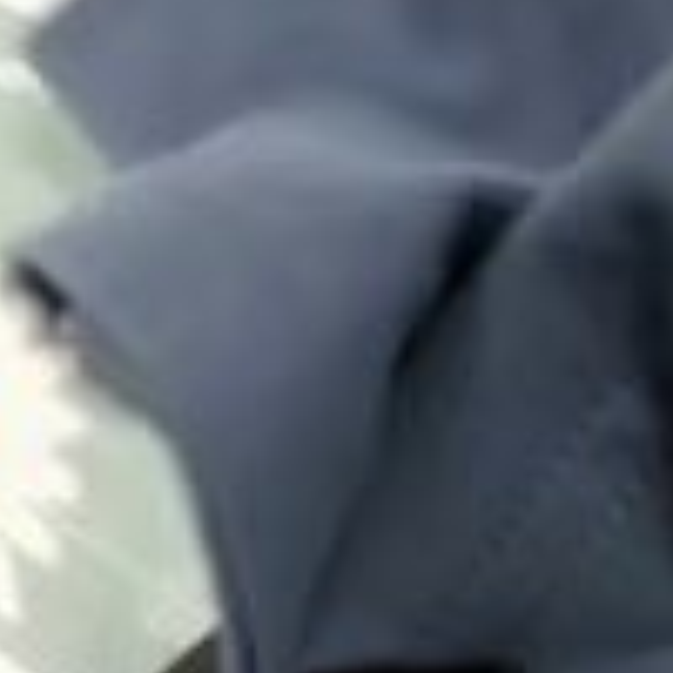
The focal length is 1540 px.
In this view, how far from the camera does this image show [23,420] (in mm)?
469

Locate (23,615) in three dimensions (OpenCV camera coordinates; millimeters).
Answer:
(-97, 86, 471)

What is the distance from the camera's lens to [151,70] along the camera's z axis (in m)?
0.419

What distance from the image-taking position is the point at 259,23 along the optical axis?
1.315 feet

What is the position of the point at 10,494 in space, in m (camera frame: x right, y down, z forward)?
(-0.101, 0.049, 0.474)

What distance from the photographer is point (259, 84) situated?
1.305ft

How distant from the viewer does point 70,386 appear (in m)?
0.459

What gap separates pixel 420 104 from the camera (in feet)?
1.230

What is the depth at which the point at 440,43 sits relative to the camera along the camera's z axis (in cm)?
37.7

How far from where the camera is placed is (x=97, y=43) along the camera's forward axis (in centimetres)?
43.0

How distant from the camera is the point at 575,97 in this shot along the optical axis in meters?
0.364
